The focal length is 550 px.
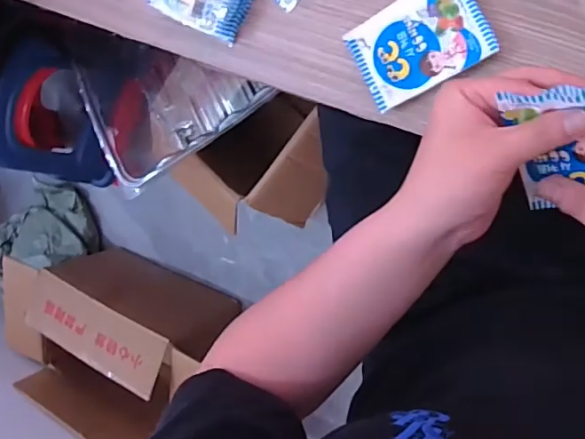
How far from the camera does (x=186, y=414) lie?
1.150 ft

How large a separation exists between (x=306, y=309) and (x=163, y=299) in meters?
0.818

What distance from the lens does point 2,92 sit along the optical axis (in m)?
0.887

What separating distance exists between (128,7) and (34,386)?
3.086 feet

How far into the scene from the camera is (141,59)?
990 mm

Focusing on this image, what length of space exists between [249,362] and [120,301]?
2.559 feet

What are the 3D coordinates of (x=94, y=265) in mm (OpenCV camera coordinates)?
(-473, 119, 1231)

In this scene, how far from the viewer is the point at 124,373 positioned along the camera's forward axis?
0.988m

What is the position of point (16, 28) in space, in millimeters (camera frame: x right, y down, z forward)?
(-480, -279, 792)

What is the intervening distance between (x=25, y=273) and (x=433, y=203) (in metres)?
1.073

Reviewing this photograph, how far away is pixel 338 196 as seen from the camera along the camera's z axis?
21.38 inches

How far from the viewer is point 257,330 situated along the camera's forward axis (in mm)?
386

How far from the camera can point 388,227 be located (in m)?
0.330

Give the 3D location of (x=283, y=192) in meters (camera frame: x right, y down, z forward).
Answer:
(-0.015, -0.044, 0.886)

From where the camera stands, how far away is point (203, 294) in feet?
3.796

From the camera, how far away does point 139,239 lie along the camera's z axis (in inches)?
53.70

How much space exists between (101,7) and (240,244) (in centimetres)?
73.5
